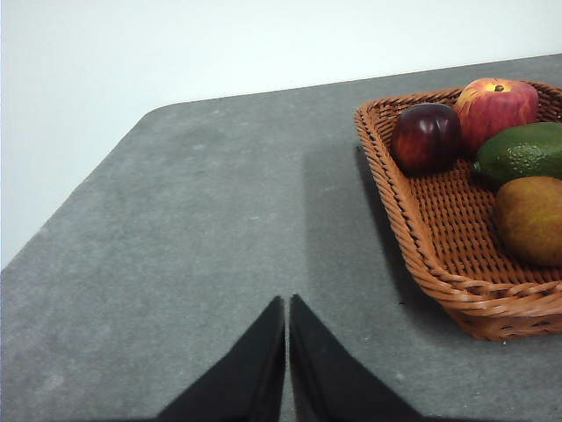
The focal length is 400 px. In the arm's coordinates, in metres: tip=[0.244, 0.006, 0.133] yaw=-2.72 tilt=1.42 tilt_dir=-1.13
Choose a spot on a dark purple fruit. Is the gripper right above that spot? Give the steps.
Dark purple fruit: pixel (425, 135)
Going straight down, the gripper lands: below the picture
Gap right in the picture ≈ 0.113 m
Gap up in the picture ≈ 0.239 m
Picture right, in the arm's axes = (cos(yaw), sin(yaw)) = (cos(-2.72), sin(-2.72)) = (-0.912, -0.409)
Picture up, in the arm's axes = (-sin(yaw), cos(yaw)) = (0.409, -0.912)
Move = gap right × picture right + gap up × picture up = 0.113 × (-0.912, -0.409) + 0.239 × (0.409, -0.912) = (-0.005, -0.264) m
Goal = tip + move = (0.244, 0.006) + (-0.005, -0.264) = (0.239, -0.258) m
Distance to move = √((-0.005)² + (-0.264)²) = 0.264 m
Lined up (within 0.02 m)? 0.264 ≥ 0.02, so no
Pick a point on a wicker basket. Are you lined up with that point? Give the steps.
Wicker basket: pixel (421, 255)
Going straight down, the gripper lands: below the picture
Gap right in the picture ≈ 0.064 m
Gap up in the picture ≈ 0.082 m
Picture right, in the arm's axes = (cos(yaw), sin(yaw)) = (cos(-2.72), sin(-2.72)) = (-0.912, -0.409)
Picture up, in the arm's axes = (-sin(yaw), cos(yaw)) = (0.409, -0.912)
Move = gap right × picture right + gap up × picture up = 0.064 × (-0.912, -0.409) + 0.082 × (0.409, -0.912) = (-0.025, -0.101) m
Goal = tip + move = (0.244, 0.006) + (-0.025, -0.101) = (0.219, -0.095) m
Distance to move = √((-0.025)² + (-0.101)²) = 0.104 m
Lined up (within 0.02 m)? 0.104 ≥ 0.02, so no
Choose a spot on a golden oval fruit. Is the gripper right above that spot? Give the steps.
Golden oval fruit: pixel (530, 220)
Going straight down, the gripper lands: below the picture
Gap right in the picture ≈ 0.141 m
Gap up in the picture ≈ 0.120 m
Picture right, in the arm's axes = (cos(yaw), sin(yaw)) = (cos(-2.72), sin(-2.72)) = (-0.912, -0.409)
Picture up, in the arm's axes = (-sin(yaw), cos(yaw)) = (0.409, -0.912)
Move = gap right × picture right + gap up × picture up = 0.141 × (-0.912, -0.409) + 0.120 × (0.409, -0.912) = (-0.080, -0.167) m
Goal = tip + move = (0.244, 0.006) + (-0.080, -0.167) = (0.164, -0.161) m
Distance to move = √((-0.080)² + (-0.167)²) = 0.185 m
Lined up (within 0.02 m)? 0.185 ≥ 0.02, so no
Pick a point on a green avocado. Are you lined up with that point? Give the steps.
Green avocado: pixel (522, 151)
Going straight down, the gripper lands: below the picture
Gap right in the picture ≈ 0.173 m
Gap up in the picture ≈ 0.196 m
Picture right, in the arm's axes = (cos(yaw), sin(yaw)) = (cos(-2.72), sin(-2.72)) = (-0.912, -0.409)
Picture up, in the arm's axes = (-sin(yaw), cos(yaw)) = (0.409, -0.912)
Move = gap right × picture right + gap up × picture up = 0.173 × (-0.912, -0.409) + 0.196 × (0.409, -0.912) = (-0.078, -0.250) m
Goal = tip + move = (0.244, 0.006) + (-0.078, -0.250) = (0.166, -0.244) m
Distance to move = √((-0.078)² + (-0.250)²) = 0.262 m
Lined up (within 0.02 m)? 0.262 ≥ 0.02, so no
